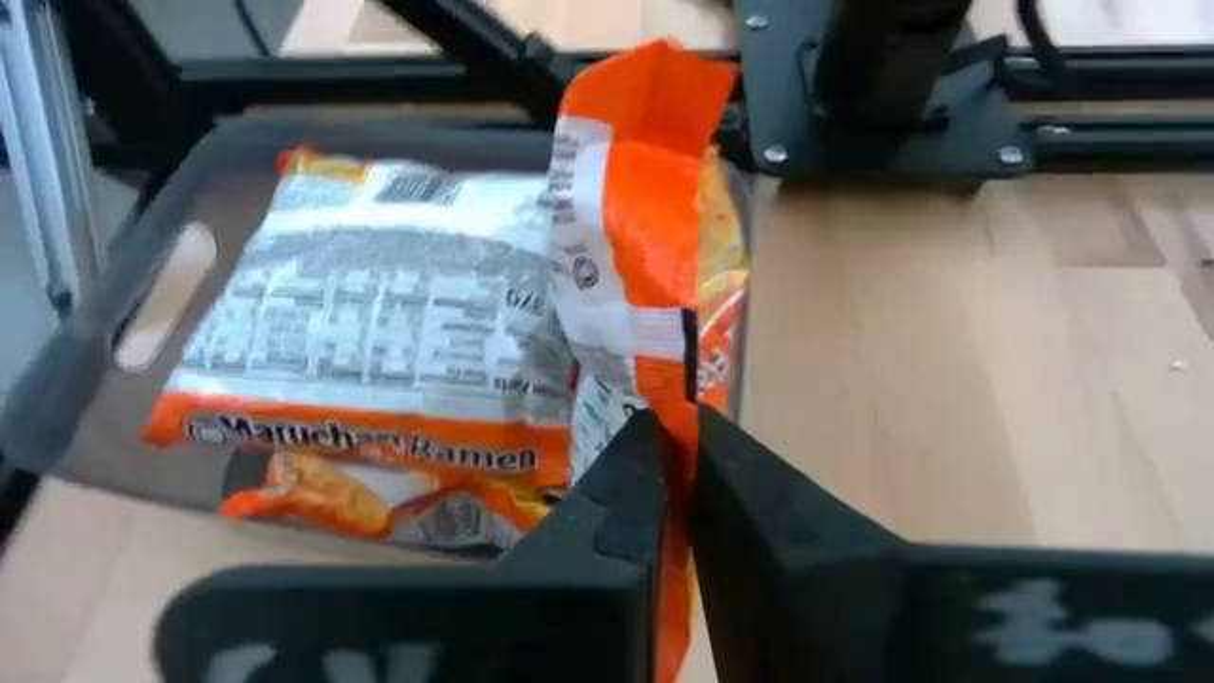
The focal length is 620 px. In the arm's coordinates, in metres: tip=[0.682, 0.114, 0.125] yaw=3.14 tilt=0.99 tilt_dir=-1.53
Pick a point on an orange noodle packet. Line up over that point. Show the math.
Orange noodle packet: pixel (636, 226)
Going straight down, the gripper lands at: (664, 448)
Error right in the image ~ -0.004 m
Error up in the image ~ 0.024 m
Image right, in the arm's axes = (cos(yaw), sin(yaw)) = (cos(3.14), sin(3.14)) = (-1.000, 0.002)
Image up, in the arm's axes = (-sin(yaw), cos(yaw)) = (-0.002, -1.000)
Move = error right * image right + error up * image up = -0.004 * (-1.000, 0.002) + 0.024 * (-0.002, -1.000) = (0.004, -0.024) m
Target = tip + move = (0.682, 0.114) + (0.004, -0.024) = (0.686, 0.090) m
Distance to move = sqrt(0.004**2 + (-0.024)**2) = 0.024 m
Lined up to begin with (within 0.02 m)? 0.024 >= 0.02, so no
